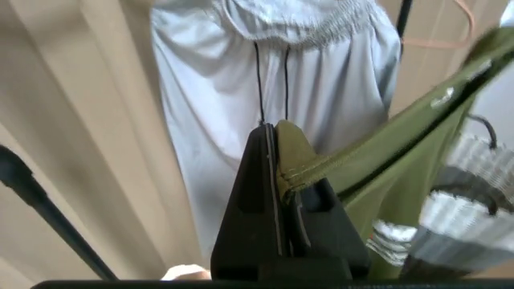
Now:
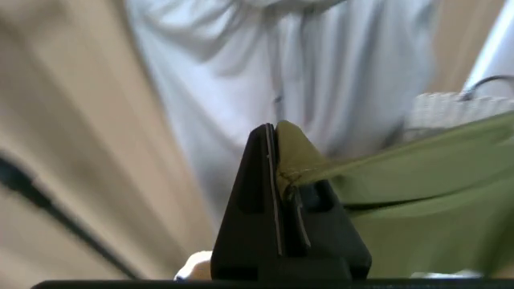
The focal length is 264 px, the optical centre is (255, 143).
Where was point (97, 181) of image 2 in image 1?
[88, 185]
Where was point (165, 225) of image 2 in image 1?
[149, 234]
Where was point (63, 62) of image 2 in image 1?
[70, 70]
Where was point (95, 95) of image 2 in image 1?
[96, 103]
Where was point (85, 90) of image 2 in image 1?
[88, 97]
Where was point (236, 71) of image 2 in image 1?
[229, 92]
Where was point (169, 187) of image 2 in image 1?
[156, 196]
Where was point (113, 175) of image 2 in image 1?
[104, 180]
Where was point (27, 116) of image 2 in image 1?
[31, 117]
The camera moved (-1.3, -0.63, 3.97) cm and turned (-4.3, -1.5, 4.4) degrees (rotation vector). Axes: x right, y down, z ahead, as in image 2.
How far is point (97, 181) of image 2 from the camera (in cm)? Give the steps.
Same point in image 1: (88, 185)
Lens distortion: small
Without the rotation = (88, 185) rotated by (4.3, 1.5, -4.4) degrees = (102, 176)
Parallax in x = 102 - 97 = 5 px, too small to triangulate
Depth ≈ 61.5 cm
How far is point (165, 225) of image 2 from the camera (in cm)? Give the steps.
Same point in image 1: (149, 234)
Lens distortion: small
Without the rotation = (149, 234) rotated by (4.3, 1.5, -4.4) degrees = (166, 219)
Parallax in y = 219 - 225 = -6 px, too small to triangulate
Depth ≈ 85.5 cm
